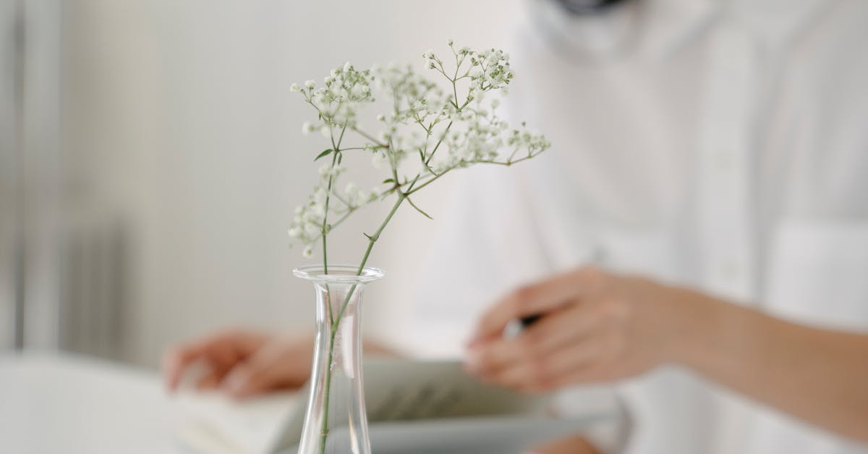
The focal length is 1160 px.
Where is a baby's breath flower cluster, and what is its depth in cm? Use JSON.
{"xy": [406, 134], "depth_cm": 55.2}
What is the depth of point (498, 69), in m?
0.558
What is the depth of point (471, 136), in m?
0.549
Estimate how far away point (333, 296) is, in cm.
55.9
